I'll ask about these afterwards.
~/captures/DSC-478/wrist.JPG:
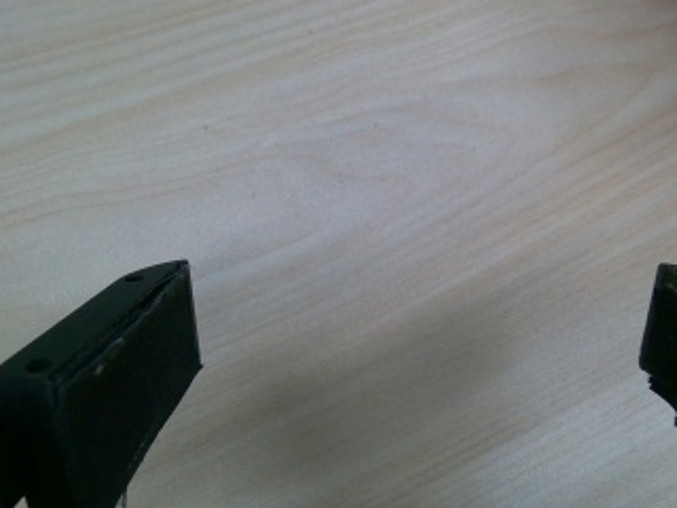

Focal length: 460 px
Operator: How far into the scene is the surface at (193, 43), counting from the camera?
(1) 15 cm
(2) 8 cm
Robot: 1
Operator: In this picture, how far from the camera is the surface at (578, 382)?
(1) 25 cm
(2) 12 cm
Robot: 2
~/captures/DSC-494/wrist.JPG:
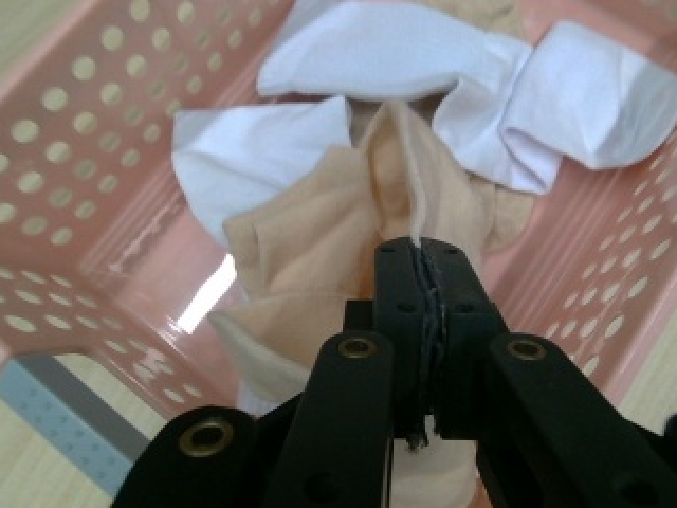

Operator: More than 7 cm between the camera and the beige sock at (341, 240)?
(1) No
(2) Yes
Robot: 2
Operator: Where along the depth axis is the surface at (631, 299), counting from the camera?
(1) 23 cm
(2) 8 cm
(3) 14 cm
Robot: 3
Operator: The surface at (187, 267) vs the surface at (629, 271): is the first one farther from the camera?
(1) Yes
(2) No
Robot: 1
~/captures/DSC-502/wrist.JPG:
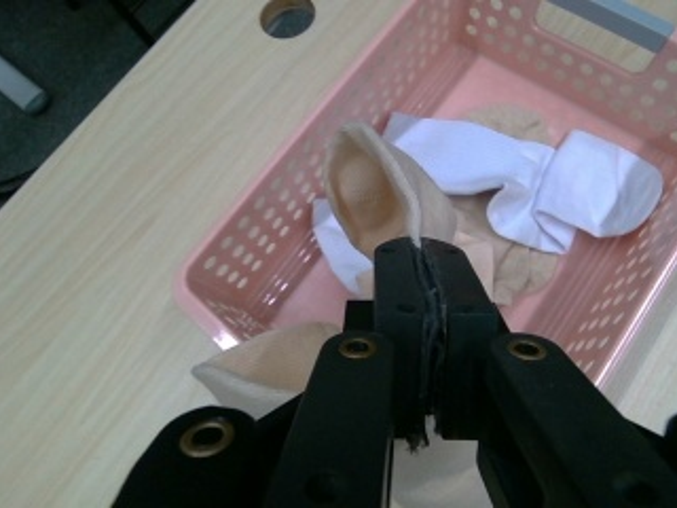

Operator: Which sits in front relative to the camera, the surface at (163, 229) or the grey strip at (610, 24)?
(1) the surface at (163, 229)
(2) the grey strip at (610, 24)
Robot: 2
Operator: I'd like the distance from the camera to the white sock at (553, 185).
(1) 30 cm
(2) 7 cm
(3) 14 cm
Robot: 1
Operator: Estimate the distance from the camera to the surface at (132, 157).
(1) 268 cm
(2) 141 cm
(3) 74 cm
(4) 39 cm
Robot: 4
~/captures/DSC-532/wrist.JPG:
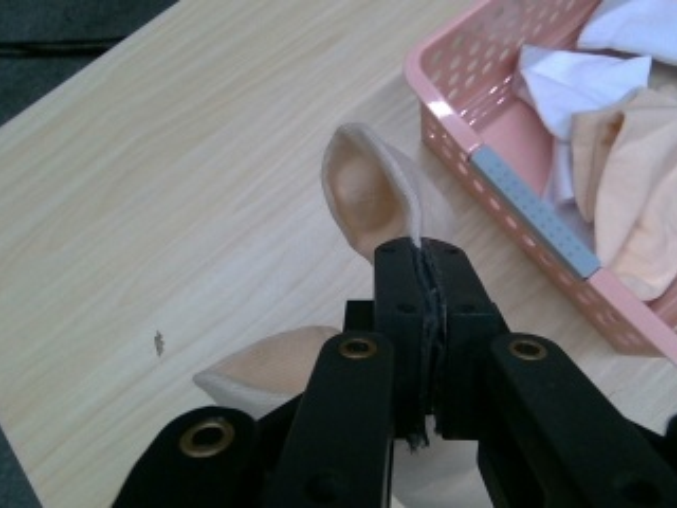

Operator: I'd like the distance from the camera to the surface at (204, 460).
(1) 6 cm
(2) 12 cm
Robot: 1
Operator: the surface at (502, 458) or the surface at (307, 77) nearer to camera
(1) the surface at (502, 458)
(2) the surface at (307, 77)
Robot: 1
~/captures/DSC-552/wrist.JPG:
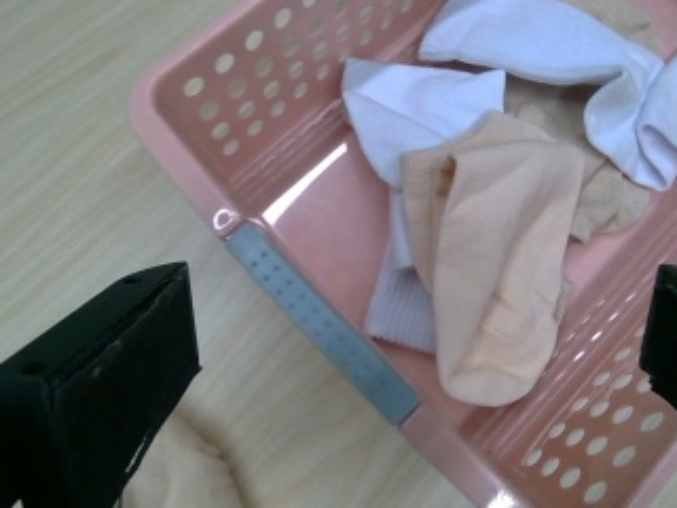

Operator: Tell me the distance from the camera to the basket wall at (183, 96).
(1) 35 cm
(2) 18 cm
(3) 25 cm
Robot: 2
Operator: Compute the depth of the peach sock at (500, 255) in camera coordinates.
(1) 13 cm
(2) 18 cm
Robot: 2
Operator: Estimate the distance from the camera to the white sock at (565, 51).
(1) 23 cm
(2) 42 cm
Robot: 1
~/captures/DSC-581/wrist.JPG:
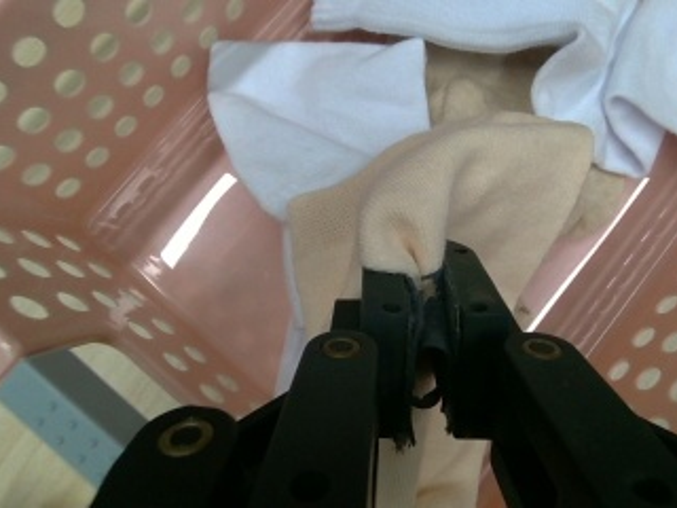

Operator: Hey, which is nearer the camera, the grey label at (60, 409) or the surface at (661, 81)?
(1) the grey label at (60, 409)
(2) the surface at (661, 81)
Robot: 1
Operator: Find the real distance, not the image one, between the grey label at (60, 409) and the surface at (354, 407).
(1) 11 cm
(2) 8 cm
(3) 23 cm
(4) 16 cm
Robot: 2
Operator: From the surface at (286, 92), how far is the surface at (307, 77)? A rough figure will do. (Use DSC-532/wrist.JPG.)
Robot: 2 cm.
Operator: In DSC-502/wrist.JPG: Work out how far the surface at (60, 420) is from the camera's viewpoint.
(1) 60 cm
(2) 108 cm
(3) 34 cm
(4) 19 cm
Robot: 3
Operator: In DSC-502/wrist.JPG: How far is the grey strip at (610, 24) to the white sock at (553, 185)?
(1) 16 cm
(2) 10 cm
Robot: 2
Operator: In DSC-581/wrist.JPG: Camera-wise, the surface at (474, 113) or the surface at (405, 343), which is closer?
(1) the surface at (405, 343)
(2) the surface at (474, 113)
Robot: 1
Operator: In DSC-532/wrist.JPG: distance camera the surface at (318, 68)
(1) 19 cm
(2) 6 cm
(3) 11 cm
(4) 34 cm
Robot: 4
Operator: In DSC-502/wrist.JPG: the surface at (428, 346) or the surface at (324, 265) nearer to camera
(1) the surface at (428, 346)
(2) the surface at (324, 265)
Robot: 1
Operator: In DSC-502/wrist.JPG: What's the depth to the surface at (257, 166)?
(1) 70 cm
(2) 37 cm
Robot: 2
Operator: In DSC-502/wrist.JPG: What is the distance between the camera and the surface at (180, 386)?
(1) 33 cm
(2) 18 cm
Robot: 1
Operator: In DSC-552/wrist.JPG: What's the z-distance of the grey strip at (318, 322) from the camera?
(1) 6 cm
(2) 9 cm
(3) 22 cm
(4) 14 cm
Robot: 4
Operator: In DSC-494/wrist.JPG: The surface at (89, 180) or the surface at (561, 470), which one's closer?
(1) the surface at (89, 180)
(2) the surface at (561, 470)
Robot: 2
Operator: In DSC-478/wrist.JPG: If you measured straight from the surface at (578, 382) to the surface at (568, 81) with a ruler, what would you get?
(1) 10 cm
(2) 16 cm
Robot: 1
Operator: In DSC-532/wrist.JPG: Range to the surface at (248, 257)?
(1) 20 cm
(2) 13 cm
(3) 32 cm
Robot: 3
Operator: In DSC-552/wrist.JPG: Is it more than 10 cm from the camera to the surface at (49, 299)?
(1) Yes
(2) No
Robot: 1
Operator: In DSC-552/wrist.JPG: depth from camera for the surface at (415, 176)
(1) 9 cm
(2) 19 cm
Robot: 2
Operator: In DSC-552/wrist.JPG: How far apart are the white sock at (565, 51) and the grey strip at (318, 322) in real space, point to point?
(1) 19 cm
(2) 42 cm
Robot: 1
